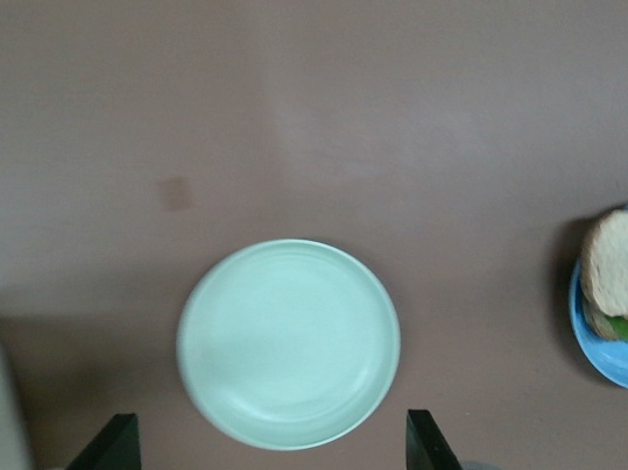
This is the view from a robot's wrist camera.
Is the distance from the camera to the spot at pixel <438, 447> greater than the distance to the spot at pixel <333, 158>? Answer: No.
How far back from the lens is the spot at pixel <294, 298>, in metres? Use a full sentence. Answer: The spot at pixel <294, 298> lies at roughly 0.424 meters from the camera.
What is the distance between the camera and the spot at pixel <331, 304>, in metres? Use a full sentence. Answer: Relative to the camera, the spot at pixel <331, 304> sits at a depth of 0.427 meters.
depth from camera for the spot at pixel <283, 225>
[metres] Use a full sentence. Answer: The camera sees the spot at pixel <283, 225> at a depth of 0.426 meters.
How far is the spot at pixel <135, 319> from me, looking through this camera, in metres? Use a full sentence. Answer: From where the picture was taken, the spot at pixel <135, 319> is about 0.418 meters away.
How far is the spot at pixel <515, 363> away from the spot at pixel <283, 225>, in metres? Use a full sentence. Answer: A string stretched from the spot at pixel <515, 363> to the spot at pixel <283, 225> would measure 0.276 meters.
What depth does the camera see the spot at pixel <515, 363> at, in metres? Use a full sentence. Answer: In camera coordinates, the spot at pixel <515, 363> has a depth of 0.460 meters.
